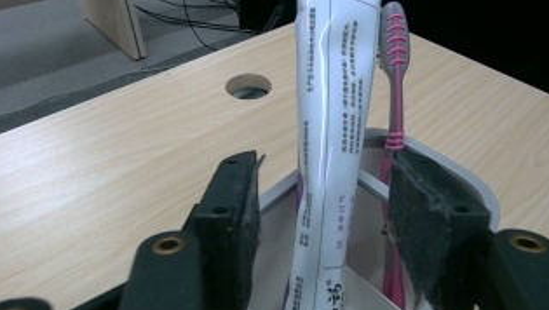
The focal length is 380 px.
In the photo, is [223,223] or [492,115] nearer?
[223,223]

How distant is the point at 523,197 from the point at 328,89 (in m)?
0.252

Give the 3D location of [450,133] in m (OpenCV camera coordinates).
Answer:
(0.172, -0.021, 0.358)

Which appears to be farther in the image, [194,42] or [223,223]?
[194,42]

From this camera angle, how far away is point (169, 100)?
0.395m

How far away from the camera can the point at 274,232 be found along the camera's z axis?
16.8cm

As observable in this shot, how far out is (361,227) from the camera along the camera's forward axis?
0.184m

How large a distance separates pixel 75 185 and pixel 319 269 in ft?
0.813

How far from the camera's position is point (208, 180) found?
1.034ft

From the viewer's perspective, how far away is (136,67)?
1668mm

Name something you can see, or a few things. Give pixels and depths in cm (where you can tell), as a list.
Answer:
- pink toothbrush (396, 75): 16.0 cm
- white holder (488, 195)
- white toothpaste tube (337, 119): 14.2 cm

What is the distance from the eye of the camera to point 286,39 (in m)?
0.493

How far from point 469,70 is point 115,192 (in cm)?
40.5

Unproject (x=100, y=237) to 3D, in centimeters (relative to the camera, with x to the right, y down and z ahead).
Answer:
(-12.3, 5.9, 27.6)

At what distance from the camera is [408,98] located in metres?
0.397

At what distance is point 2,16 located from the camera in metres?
1.981

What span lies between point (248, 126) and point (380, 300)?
21.1 cm
